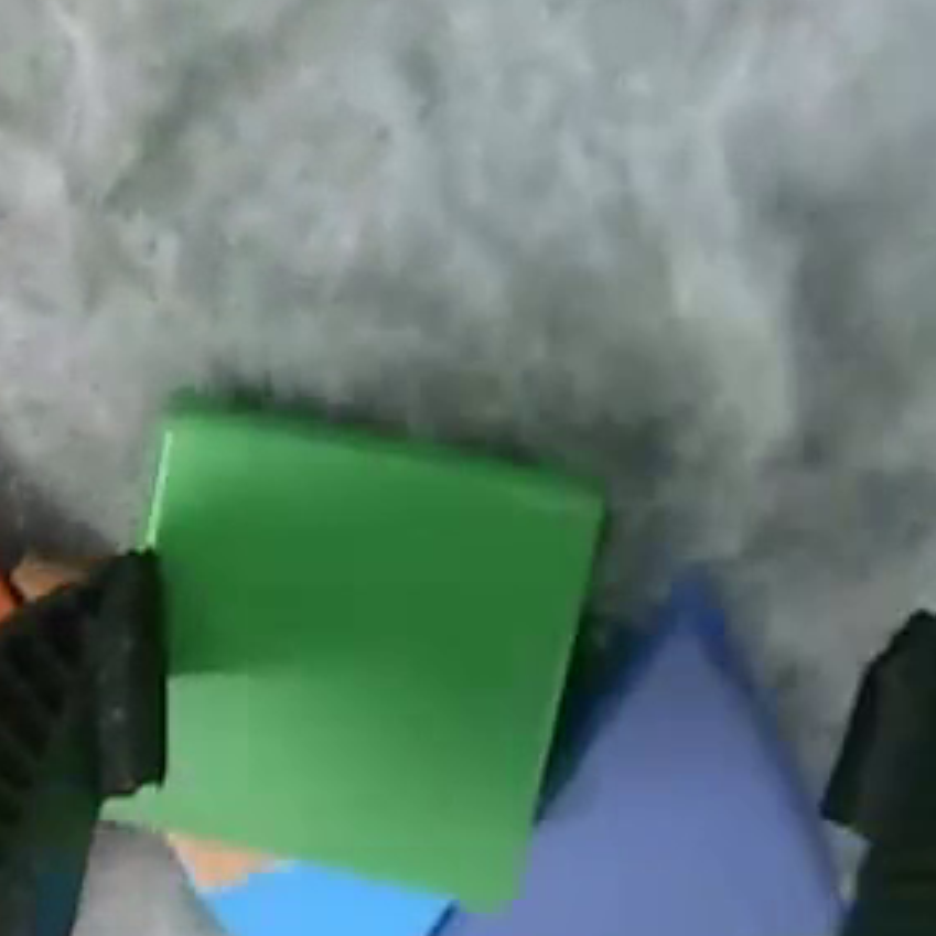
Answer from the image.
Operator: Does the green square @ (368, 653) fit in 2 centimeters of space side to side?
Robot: No.
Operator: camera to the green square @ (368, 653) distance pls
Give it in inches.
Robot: About 4.8 inches.
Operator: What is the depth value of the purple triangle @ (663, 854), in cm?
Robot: About 13.3 centimeters.
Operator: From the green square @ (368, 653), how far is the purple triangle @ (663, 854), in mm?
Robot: About 35 millimeters.
